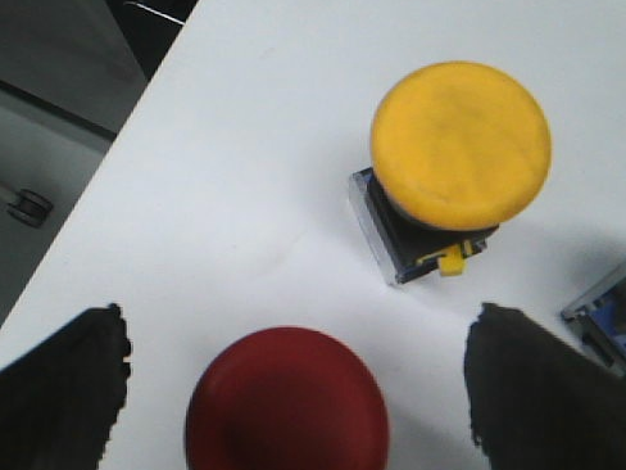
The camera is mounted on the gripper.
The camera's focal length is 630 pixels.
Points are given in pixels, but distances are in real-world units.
Between the spot at (51, 299) and the spot at (267, 373), how far is it? Roughly is fine. 4 inches.
What's the camera's distance to the spot at (267, 373)? Roughly is fine. 5 inches.
Hey, which is nearer the camera, the spot at (60, 159) or the spot at (316, 129)? The spot at (316, 129).
